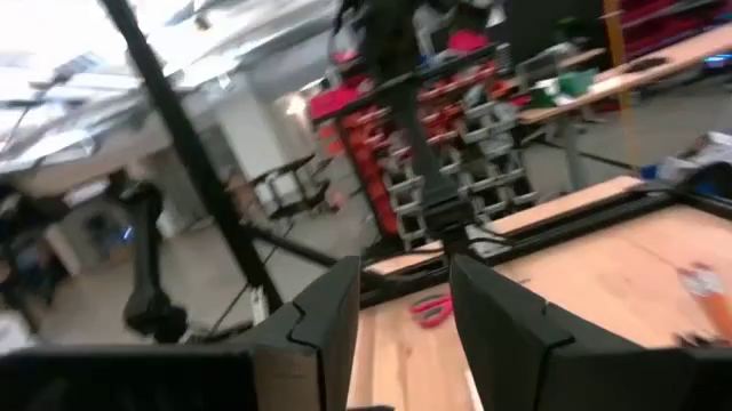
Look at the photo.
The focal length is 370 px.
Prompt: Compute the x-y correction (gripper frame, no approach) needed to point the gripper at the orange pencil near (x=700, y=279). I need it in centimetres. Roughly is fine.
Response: right 22 cm / down 8 cm

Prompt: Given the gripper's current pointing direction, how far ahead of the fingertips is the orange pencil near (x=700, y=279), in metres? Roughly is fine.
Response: 0.12 m

